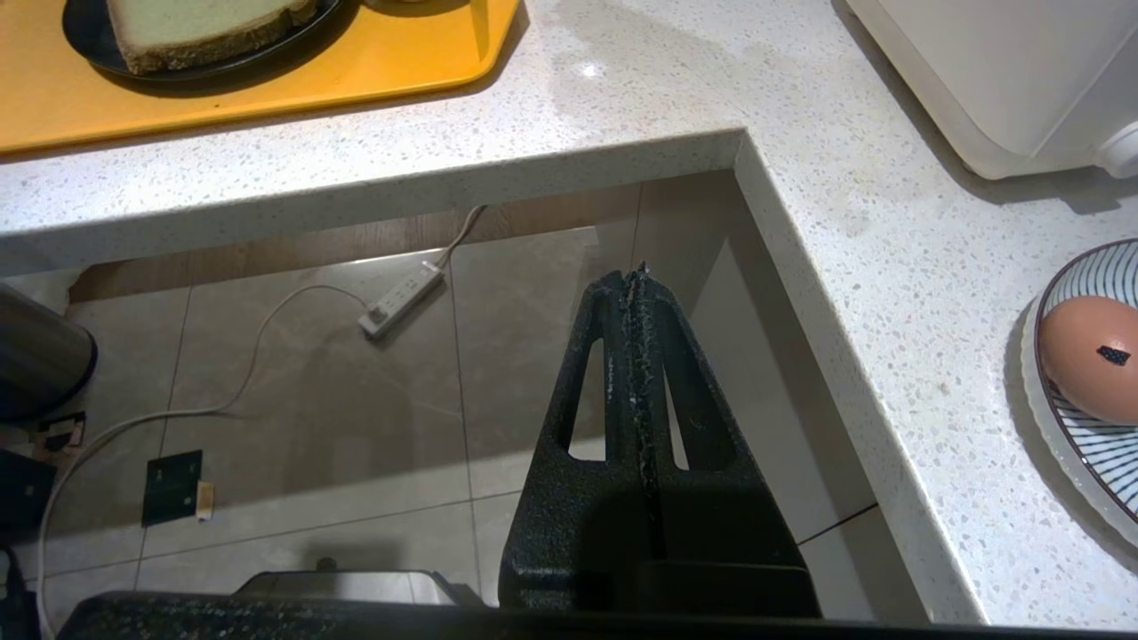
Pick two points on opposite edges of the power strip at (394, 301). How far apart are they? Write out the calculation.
Physical size ≈ 21.1 cm
Edges: (364, 331), (434, 264)
Size in pixels = √((434 - 364)² + (331 - 264)²) = 97 px
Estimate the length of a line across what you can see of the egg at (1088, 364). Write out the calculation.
Physical size ≈ 5.0 cm
Edges: (1088, 297), (1088, 414)
Size in pixels = 414 - 297 = 117 px
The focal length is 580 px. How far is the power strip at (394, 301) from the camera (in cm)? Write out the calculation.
Depth = focal length · physical size / size in pixels = 580 · 21.1 / 97 = 126.2 cm
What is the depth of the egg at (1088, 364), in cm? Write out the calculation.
Depth = focal length · physical size / size in pixels = 580 · 5.0 / 117 = 24.8 cm
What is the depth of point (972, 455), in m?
0.259
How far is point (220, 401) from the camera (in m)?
1.162
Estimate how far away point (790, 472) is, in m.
0.434
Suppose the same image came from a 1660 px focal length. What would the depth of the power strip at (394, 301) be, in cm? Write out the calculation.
Depth = focal length · physical size / size in pixels = 1660 · 21.1 / 97 = 361.1 cm
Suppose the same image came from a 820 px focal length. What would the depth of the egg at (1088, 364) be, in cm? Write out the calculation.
Depth = focal length · physical size / size in pixels = 820 · 5.0 / 117 = 35.0 cm
